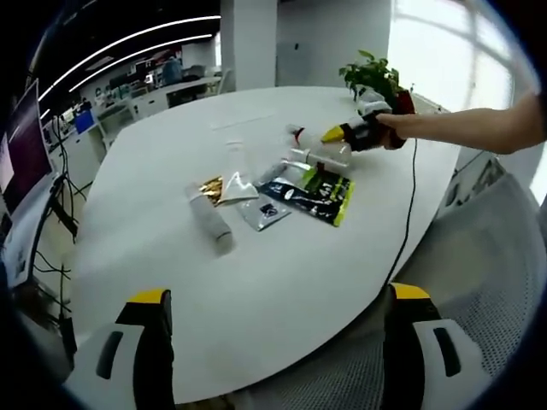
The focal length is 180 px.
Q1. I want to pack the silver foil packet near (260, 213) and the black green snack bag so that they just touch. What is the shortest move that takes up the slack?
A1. 1.0 cm.

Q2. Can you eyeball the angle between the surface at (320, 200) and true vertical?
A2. 88 deg.

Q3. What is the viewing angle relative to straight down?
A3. 44 deg.

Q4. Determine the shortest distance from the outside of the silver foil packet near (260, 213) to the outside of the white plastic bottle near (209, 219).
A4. 3.4 cm.

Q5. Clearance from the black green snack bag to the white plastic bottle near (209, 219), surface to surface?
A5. 9.0 cm.

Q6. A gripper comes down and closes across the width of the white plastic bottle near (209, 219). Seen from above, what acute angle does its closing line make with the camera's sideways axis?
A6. 42 deg.

